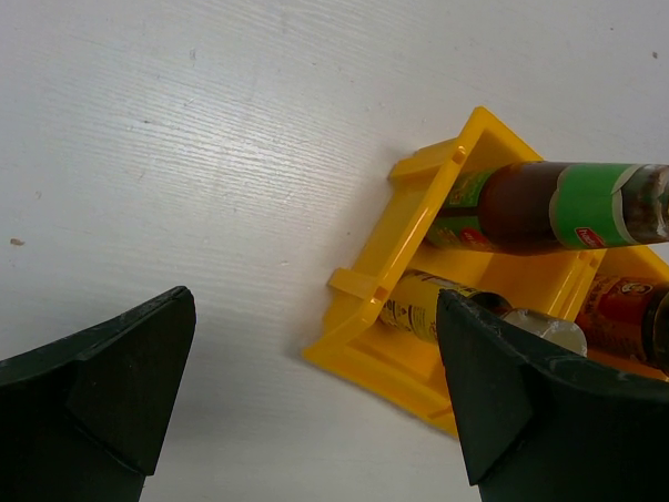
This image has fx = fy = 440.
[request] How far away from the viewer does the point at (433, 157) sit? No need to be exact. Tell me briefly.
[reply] Roughly 264 millimetres.
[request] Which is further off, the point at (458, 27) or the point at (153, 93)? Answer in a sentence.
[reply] That would be the point at (458, 27).
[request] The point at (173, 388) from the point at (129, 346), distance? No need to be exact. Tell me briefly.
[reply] 34 millimetres or so.
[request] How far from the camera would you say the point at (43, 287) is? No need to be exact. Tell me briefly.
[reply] 250 millimetres.
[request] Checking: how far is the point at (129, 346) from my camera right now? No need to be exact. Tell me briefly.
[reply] Somewhere near 102 millimetres.
